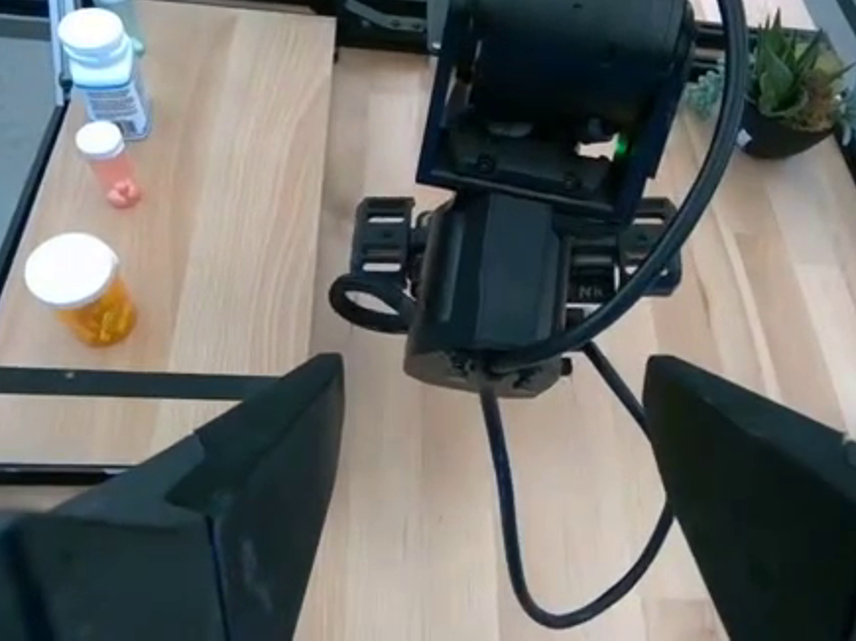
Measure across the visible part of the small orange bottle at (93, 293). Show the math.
Real span ≈ 7.5 cm
Edge pixels: (43, 244), (131, 331)
Apparent span = √((131 − 43)² + (331 − 244)²) = 124 px
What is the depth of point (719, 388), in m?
0.091
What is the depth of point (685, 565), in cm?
41.8
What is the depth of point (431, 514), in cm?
41.3
